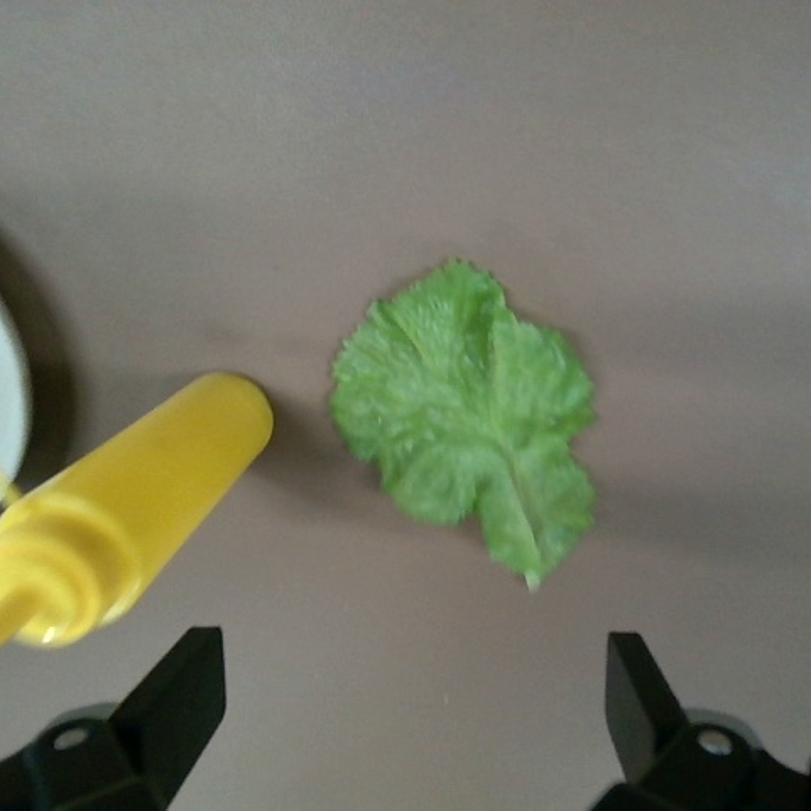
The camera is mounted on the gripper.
<question>Suppose the picture is rotated 180 degrees. Which side of the gripper would the yellow squeeze bottle at (71, 556) then be on, left or right?</question>
<answer>Right.</answer>
<question>If the picture were mirrored top-to-bottom, would the yellow squeeze bottle at (71, 556) then sit nearer the bottom edge than the leaf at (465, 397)?</question>
<answer>No.</answer>
<question>If the yellow squeeze bottle at (71, 556) should be pushed away from the leaf, do the fingers go on its left or right side in the camera image?</question>
<answer>Right.</answer>
<question>With equal real widths, which would appear narrower in the image: the yellow squeeze bottle at (71, 556) or the leaf?</question>
<answer>The leaf.</answer>
<question>If the lens is focused on the leaf, should I tell the photographer to turn the focus nearer or farther to sharpen the yellow squeeze bottle at (71, 556)?</question>
<answer>Nearer.</answer>
